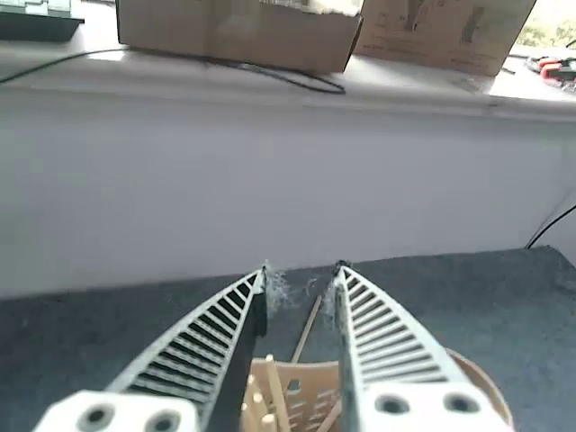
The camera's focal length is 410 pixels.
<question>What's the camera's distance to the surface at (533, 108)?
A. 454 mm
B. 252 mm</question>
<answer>A</answer>
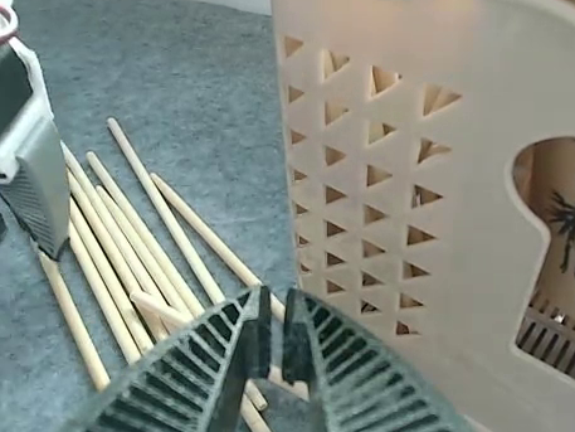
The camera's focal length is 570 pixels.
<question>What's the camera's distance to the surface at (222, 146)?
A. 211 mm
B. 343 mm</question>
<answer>B</answer>
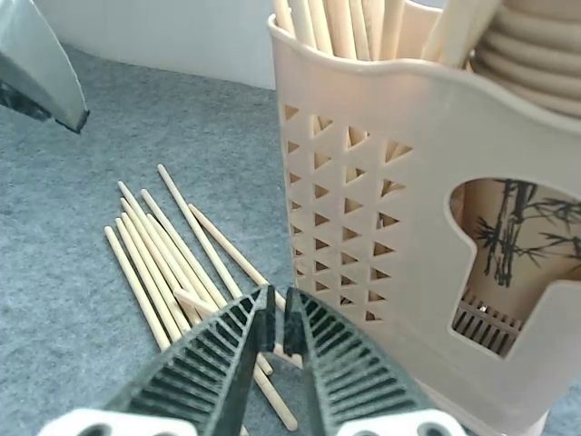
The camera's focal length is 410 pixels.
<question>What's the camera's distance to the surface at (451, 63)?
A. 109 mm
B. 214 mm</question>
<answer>A</answer>
